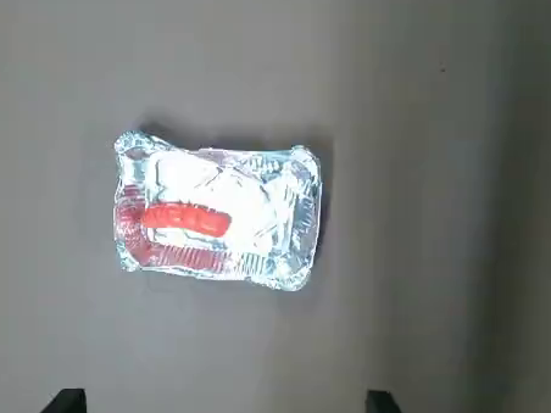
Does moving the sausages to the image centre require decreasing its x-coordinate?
No.

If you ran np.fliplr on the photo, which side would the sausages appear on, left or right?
Right.

